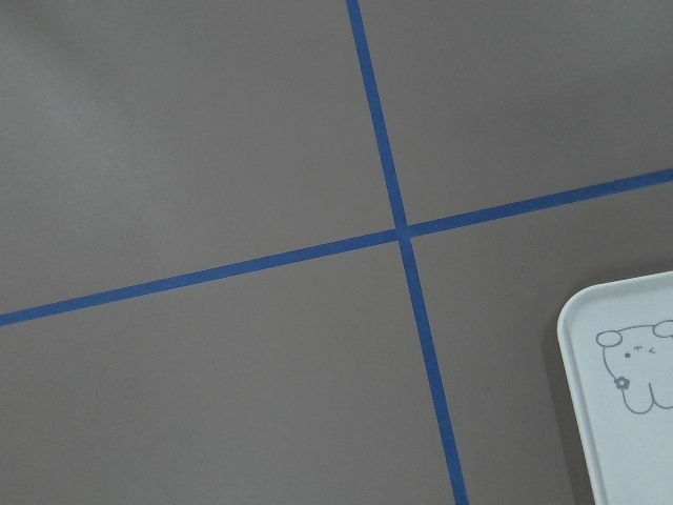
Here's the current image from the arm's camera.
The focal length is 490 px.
How far into the scene is point (64, 326), counting from the camera?
Answer:
425 millimeters.
Depth to point (38, 254), please.
Answer:
433 millimeters.
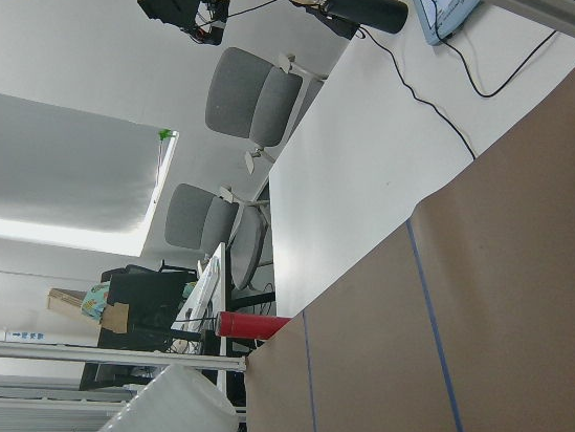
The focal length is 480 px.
How far into the scene is point (86, 11), counting from the camera?
Answer:
2481 millimeters.
Depth to point (551, 254), please.
Answer:
537 millimeters.
